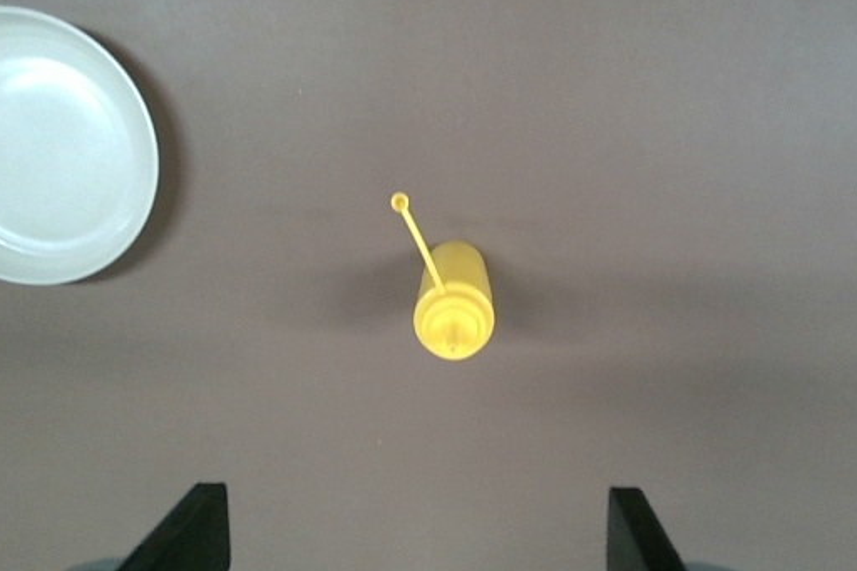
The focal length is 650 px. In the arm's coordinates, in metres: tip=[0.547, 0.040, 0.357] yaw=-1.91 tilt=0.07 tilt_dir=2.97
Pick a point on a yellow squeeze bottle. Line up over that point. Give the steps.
Yellow squeeze bottle: pixel (454, 305)
Where the gripper would land: (438, 300)
Offset right in the picture ≈ 0.009 m
Offset up in the picture ≈ -0.002 m
Picture right, in the arm's axes = (cos(yaw), sin(yaw)) = (cos(-1.91), sin(-1.91)) = (-0.333, -0.943)
Picture up, in the arm's axes = (-sin(yaw), cos(yaw)) = (0.943, -0.333)
Move = offset right × picture right + offset up × picture up = 0.009 × (-0.333, -0.943) + (-0.002) × (0.943, -0.333) = (-0.005, -0.008) m
Target = tip + move = (0.547, 0.040) + (-0.005, -0.008) = (0.542, 0.032) m
Length of the move = √((-0.005)² + (-0.008)²) = 0.009 m
Lined up to begin with (within 0.02 m)? 0.009 < 0.02, so yes
